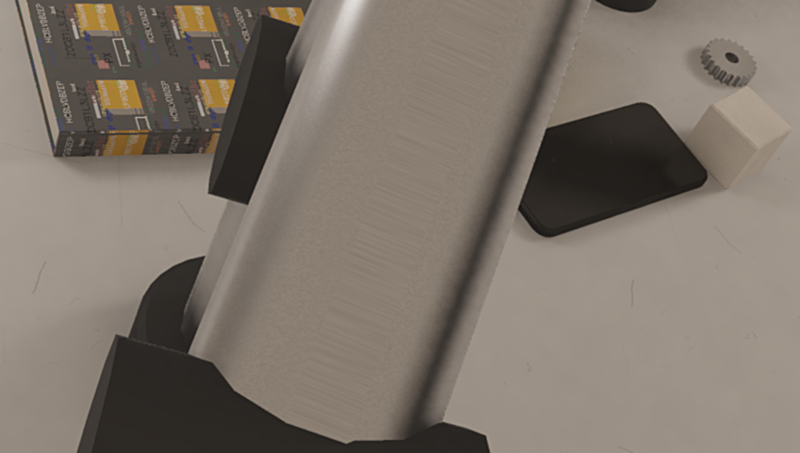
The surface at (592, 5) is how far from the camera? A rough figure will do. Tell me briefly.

Estimated at 1153 mm.

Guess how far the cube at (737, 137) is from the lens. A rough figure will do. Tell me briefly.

1046 mm or so.

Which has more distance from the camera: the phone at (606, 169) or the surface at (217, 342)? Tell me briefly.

The phone at (606, 169), I'd say.

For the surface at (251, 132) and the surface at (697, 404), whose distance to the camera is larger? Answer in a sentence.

I think the surface at (697, 404).

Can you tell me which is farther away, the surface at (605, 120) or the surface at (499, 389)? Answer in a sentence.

The surface at (605, 120) is further away.

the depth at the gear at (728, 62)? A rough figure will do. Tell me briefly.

Approximately 1147 mm.

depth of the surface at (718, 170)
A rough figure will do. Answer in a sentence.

Its depth is about 1067 mm.

